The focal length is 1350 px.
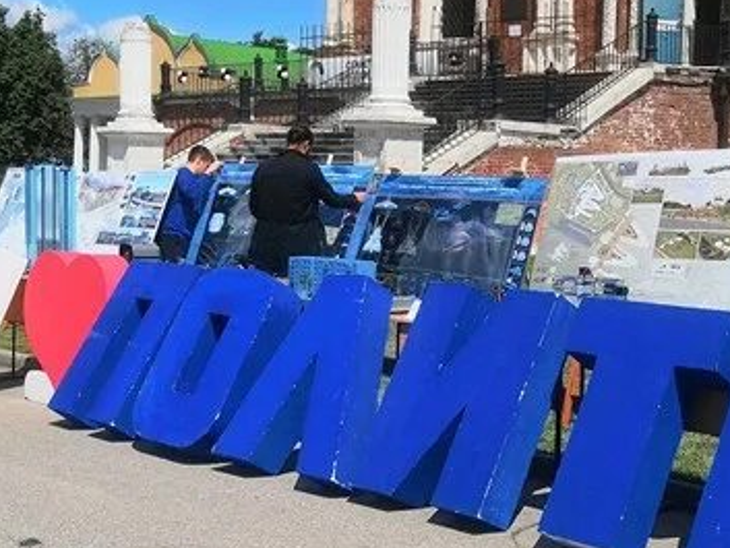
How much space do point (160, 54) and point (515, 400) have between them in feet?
161

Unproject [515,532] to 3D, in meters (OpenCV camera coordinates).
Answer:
(0.72, 1.24, 6.45)

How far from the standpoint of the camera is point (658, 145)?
888 inches

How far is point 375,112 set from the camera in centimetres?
1756

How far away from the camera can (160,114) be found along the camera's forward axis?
31.5 m

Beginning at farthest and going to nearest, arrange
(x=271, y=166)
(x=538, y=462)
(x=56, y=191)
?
(x=56, y=191) > (x=271, y=166) > (x=538, y=462)

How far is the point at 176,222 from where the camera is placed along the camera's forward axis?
1280 cm

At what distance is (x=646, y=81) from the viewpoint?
2251cm

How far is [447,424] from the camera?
6683 mm

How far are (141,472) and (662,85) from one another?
16863 millimetres

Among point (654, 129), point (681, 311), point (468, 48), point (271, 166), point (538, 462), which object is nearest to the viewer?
point (681, 311)

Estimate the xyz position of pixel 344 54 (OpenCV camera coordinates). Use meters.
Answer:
(-0.47, -5.11, 31.45)

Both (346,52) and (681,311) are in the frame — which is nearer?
(681,311)

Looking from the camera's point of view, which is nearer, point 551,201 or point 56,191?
point 551,201

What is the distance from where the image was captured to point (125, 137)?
81.1ft

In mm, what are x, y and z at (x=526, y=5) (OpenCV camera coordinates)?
(3380, -5657, 27978)

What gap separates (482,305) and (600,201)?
191 cm

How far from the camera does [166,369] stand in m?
8.29

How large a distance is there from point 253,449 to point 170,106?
80.0 feet

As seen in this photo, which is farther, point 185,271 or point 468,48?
point 468,48

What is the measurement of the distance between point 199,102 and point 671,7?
34.9 feet

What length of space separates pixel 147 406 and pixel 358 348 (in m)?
1.70

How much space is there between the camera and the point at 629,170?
8385 mm
